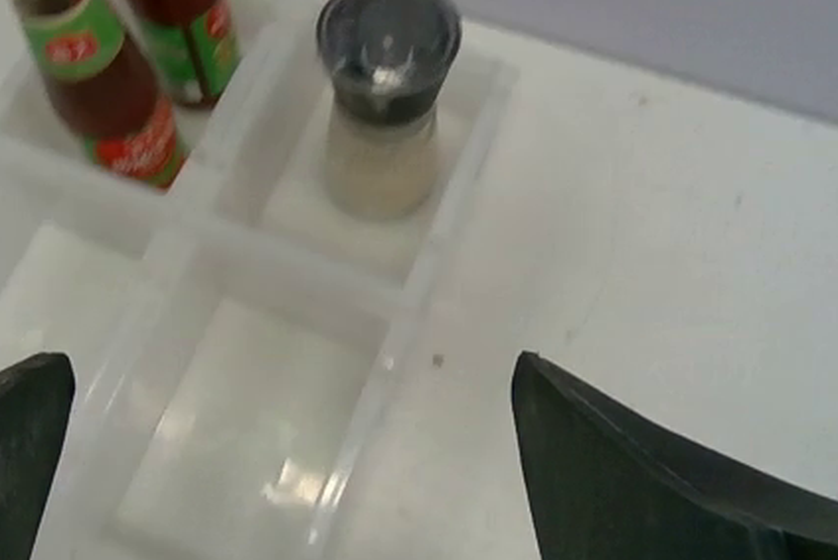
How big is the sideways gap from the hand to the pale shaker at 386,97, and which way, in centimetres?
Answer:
Relative to the jaws, the side-to-side position of the pale shaker at 386,97 is 3.2 centimetres right.
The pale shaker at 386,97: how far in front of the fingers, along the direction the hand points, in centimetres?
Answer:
The along-axis distance from the fingertips to the pale shaker at 386,97 works out to 19.1 centimetres.
